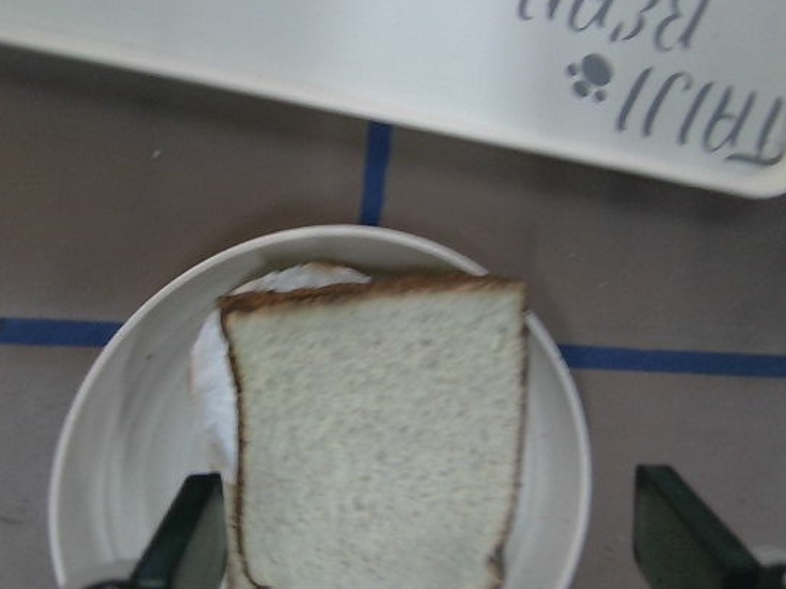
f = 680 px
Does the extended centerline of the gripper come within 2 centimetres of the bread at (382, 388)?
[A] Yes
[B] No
A
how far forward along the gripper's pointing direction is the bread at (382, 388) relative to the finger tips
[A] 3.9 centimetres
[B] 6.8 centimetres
B
